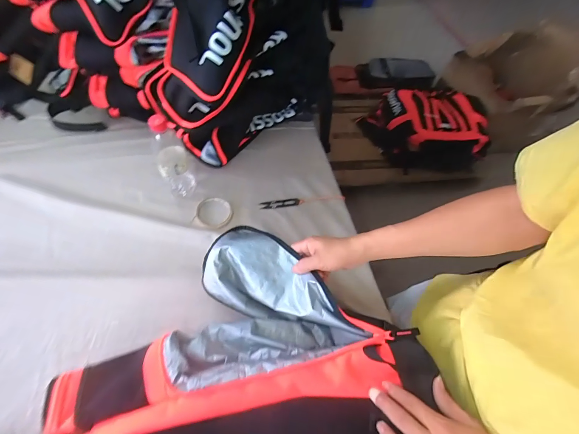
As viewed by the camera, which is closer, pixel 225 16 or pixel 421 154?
pixel 225 16

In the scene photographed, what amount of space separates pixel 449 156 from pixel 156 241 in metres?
1.52

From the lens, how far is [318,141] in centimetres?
86.1

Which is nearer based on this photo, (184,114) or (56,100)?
(184,114)

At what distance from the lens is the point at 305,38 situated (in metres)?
0.66

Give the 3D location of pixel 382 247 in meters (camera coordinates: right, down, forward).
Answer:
(0.152, 0.050, 0.498)

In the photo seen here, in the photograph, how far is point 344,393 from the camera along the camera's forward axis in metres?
0.46

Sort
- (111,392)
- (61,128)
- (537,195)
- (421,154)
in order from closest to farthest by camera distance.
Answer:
(537,195)
(111,392)
(61,128)
(421,154)

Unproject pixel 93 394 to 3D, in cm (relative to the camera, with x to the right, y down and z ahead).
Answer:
(-31.4, 28.2, 47.2)

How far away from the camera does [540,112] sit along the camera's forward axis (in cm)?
155.7

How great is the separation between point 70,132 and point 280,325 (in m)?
0.74

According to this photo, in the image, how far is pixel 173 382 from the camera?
1.500ft

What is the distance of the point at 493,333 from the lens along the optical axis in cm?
37.3

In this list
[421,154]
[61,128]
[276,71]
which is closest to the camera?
[276,71]

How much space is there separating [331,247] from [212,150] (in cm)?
41.4

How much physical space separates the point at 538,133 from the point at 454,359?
184.0cm

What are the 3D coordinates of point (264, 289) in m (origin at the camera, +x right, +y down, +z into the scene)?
(-0.047, 0.133, 0.549)

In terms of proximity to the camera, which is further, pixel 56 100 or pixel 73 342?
pixel 56 100

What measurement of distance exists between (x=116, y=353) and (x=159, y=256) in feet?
0.62

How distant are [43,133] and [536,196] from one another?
3.418ft

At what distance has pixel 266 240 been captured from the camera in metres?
0.56

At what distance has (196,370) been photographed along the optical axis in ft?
1.64

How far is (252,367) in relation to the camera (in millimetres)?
473
